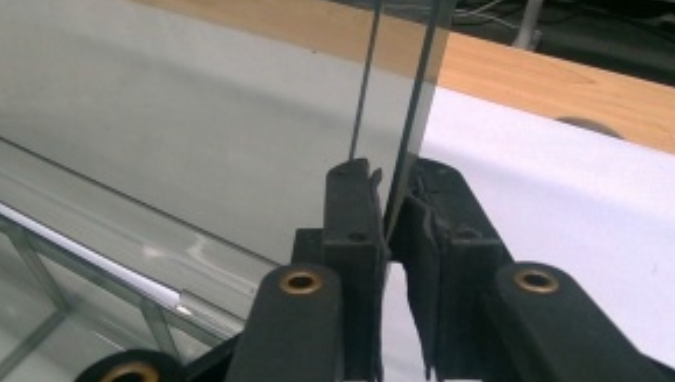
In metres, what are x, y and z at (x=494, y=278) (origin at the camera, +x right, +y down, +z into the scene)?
(0.022, 0.012, 0.070)

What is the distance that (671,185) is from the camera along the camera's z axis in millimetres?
216

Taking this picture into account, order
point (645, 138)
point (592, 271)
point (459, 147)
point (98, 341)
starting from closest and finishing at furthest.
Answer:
point (98, 341) < point (592, 271) < point (459, 147) < point (645, 138)

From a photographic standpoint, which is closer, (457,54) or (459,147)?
(459,147)

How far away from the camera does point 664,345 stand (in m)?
0.164

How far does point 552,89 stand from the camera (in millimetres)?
299

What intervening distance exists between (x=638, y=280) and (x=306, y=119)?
0.142m

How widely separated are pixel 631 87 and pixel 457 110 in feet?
0.436

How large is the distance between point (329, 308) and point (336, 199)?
0.026 m

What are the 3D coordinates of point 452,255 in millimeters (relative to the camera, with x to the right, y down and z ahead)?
(17, 9, 76)

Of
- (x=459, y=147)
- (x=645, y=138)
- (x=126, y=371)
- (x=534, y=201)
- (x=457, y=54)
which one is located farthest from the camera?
(x=457, y=54)

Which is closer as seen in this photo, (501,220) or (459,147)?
(501,220)

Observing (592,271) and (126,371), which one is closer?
(126,371)

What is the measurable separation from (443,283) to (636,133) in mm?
247

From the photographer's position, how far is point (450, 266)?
7.6 centimetres

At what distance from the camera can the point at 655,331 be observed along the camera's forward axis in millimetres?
167

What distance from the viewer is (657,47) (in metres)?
1.551

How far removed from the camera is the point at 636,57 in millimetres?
1514

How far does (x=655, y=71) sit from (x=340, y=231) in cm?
171.3

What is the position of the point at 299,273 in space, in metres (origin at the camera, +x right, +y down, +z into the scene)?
(-0.005, 0.011, 0.070)

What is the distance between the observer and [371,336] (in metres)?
0.077

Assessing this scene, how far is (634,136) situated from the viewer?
0.885 feet

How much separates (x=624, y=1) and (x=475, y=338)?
1.938m
